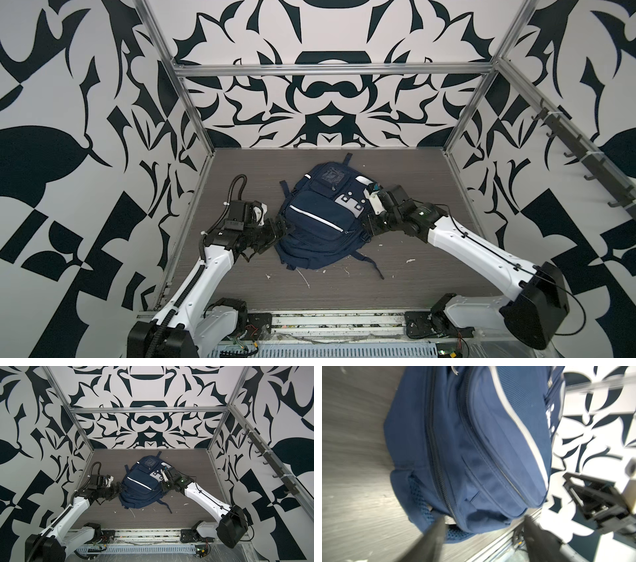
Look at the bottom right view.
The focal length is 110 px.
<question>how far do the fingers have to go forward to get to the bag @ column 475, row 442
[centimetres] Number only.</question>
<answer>3.6</answer>
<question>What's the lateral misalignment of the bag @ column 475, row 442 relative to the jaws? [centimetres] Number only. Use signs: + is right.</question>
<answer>-0.5</answer>
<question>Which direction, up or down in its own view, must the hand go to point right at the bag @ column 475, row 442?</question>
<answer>up</answer>
